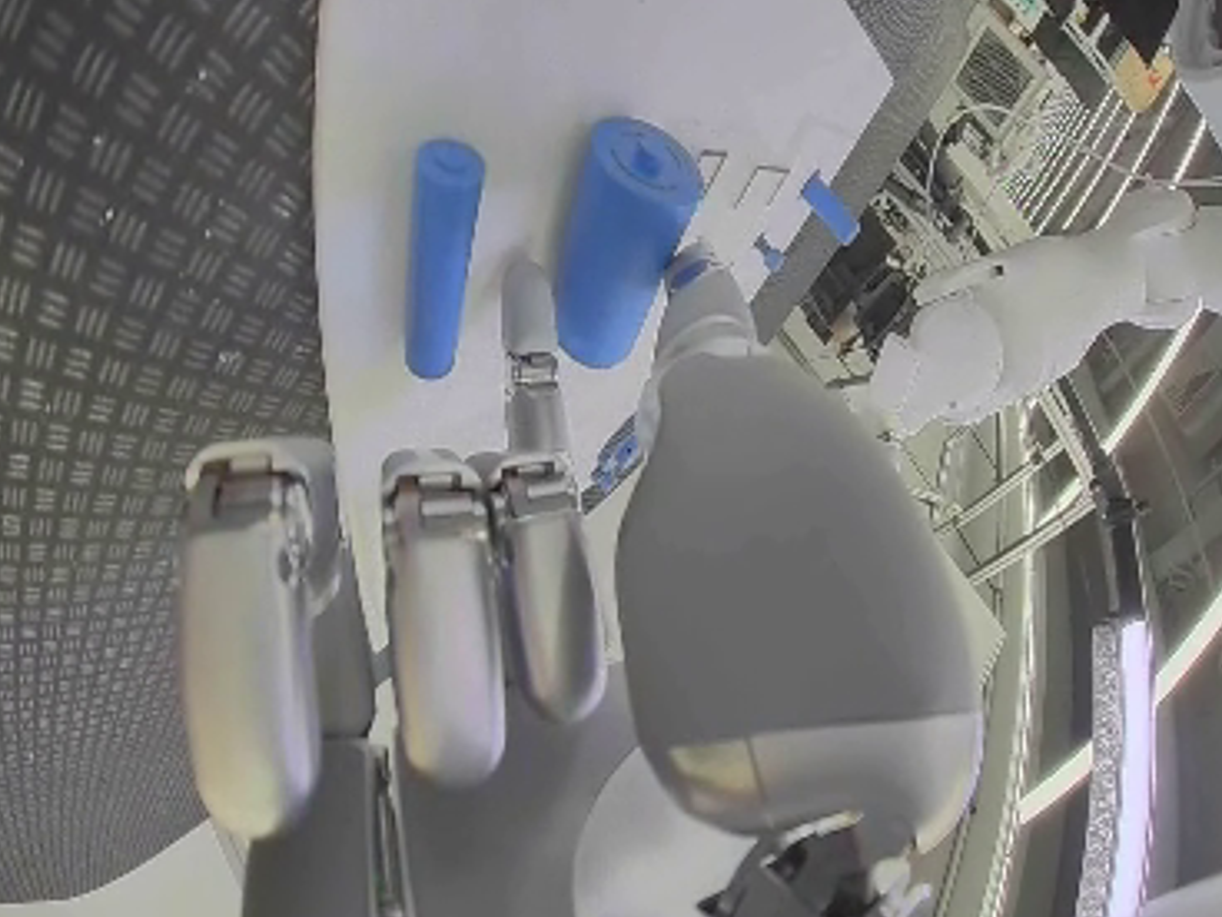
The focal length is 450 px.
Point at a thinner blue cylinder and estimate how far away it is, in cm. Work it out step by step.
Pixel: (443, 254)
Endpoints: (435, 377), (451, 142)
Size in pixels = sqrt((451 - 435)^2 + (377 - 142)^2) = 236 px
True size ≈ 4.9 cm
Depth = focal length * true size / size in pixels = 450 * 4.9 / 236 = 9.3 cm
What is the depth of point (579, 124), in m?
0.113
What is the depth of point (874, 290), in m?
1.742
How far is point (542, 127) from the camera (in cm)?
10.5
